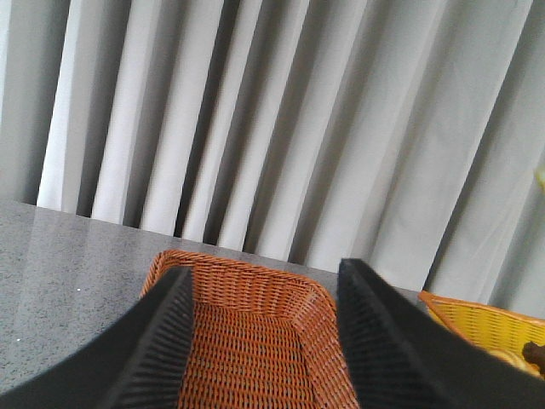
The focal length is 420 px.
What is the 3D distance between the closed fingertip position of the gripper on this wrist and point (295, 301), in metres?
0.48

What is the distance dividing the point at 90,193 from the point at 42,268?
236mm

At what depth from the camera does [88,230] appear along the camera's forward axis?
2.270ft

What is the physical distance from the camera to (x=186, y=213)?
30.50 inches

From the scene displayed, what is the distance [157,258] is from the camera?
52.9 cm

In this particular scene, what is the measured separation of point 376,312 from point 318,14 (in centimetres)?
71.0

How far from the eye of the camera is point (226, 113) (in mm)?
724

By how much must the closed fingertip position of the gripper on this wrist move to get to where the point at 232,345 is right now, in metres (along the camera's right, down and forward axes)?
(-0.047, 0.151, 0.376)

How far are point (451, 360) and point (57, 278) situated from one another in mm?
568

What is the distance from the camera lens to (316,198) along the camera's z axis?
803mm

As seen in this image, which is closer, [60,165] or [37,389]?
[37,389]

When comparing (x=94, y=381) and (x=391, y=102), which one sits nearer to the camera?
(x=94, y=381)

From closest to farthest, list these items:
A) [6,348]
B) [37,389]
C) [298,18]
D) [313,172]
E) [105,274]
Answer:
[37,389] → [6,348] → [105,274] → [298,18] → [313,172]

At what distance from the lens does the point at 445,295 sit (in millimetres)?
792

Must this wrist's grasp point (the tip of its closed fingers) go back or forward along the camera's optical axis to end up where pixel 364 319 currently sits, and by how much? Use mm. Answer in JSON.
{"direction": "back", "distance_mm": 23}

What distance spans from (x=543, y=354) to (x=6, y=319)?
28.14 inches

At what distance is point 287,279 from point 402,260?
33.1 cm

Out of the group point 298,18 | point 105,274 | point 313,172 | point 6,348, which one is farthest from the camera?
point 313,172

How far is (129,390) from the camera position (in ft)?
0.21

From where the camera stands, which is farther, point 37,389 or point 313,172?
point 313,172

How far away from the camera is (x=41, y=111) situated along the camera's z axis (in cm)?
71.7

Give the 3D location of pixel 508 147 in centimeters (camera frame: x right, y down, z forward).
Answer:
(40.7, -6.9, 73.1)

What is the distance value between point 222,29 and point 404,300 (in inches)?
27.11

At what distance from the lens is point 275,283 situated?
0.58 metres

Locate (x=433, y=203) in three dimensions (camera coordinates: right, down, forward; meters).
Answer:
(0.297, 0.029, 0.784)

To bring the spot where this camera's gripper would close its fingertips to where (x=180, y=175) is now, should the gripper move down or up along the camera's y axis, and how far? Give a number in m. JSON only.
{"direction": "up", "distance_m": 0.054}

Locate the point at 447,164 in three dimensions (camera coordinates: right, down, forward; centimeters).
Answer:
(31.7, -4.2, 76.6)
